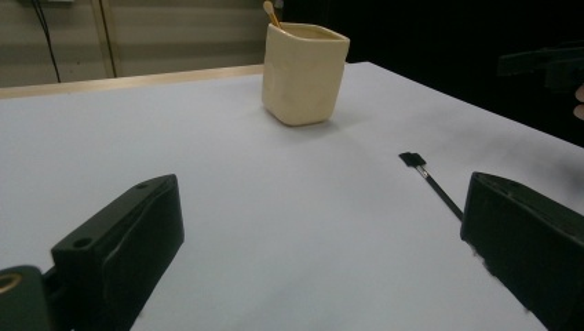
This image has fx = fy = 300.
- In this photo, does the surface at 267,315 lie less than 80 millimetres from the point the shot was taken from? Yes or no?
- No.
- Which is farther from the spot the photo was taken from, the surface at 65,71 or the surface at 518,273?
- The surface at 65,71.
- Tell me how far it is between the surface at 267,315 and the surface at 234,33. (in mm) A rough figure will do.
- 1678 millimetres.
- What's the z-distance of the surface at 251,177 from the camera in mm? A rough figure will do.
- 292 millimetres.
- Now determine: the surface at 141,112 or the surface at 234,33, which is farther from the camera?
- The surface at 234,33.
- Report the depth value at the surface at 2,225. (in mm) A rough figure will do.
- 206 millimetres.
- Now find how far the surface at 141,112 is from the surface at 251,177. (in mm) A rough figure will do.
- 177 millimetres.
